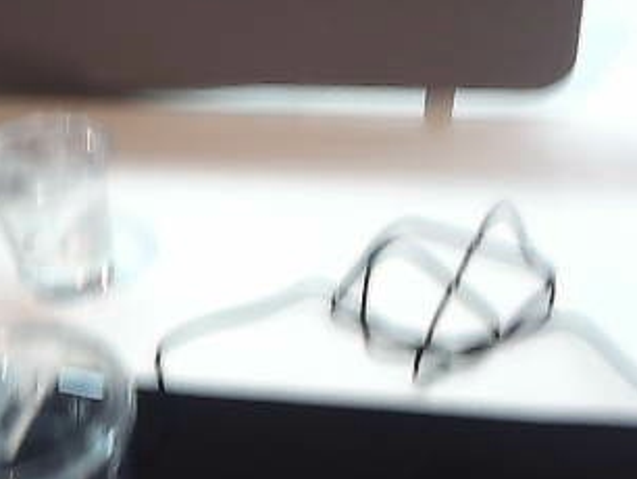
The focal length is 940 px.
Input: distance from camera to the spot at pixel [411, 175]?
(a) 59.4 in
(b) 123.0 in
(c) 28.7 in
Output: (c) 28.7 in
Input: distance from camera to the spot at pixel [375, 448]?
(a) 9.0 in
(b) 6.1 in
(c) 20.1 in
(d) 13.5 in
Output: (c) 20.1 in
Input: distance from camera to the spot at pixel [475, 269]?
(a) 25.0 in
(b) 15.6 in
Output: (a) 25.0 in
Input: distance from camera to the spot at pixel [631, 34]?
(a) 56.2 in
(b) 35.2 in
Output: (b) 35.2 in
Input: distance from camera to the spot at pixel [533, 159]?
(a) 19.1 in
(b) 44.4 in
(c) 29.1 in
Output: (c) 29.1 in
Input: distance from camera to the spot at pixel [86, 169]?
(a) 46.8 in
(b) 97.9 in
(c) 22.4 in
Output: (c) 22.4 in
